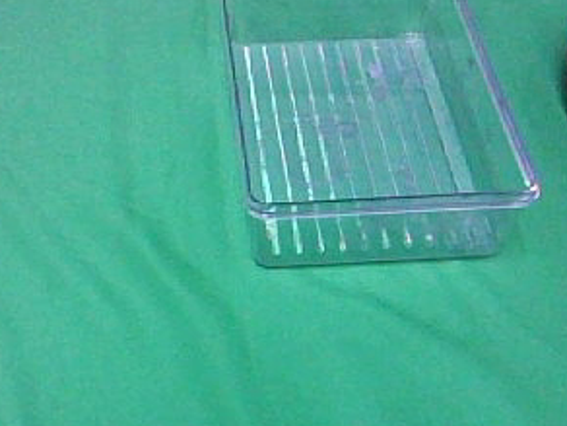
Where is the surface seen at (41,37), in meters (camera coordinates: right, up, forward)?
(-0.145, 0.105, 0.572)

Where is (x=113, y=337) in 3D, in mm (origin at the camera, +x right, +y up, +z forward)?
(-77, -57, 430)

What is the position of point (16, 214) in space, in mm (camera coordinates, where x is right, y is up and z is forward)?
(-135, -1, 477)

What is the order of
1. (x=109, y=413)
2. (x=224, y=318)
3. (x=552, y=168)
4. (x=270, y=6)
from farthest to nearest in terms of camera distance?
(x=270, y=6), (x=552, y=168), (x=224, y=318), (x=109, y=413)

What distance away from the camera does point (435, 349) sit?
0.439 metres

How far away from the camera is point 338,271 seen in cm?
46.5

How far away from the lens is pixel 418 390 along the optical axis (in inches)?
16.70

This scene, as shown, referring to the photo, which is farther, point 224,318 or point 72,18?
point 72,18

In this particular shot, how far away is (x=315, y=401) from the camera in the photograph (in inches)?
16.36

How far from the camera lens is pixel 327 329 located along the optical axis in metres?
0.442

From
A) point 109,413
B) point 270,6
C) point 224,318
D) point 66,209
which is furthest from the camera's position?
point 270,6

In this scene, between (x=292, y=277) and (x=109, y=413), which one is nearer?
(x=109, y=413)

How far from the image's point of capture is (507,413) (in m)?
0.419

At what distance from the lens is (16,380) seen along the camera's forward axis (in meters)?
0.412

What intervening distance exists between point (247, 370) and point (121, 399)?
0.057m

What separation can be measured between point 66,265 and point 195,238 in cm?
6.4

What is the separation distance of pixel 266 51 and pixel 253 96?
41mm

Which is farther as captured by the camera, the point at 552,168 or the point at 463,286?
the point at 552,168

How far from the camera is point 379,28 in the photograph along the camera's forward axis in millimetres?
586

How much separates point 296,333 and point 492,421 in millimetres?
93

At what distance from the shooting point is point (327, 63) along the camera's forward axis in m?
0.571

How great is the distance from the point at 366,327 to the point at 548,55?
0.237 metres

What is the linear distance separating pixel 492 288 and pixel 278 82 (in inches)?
6.95
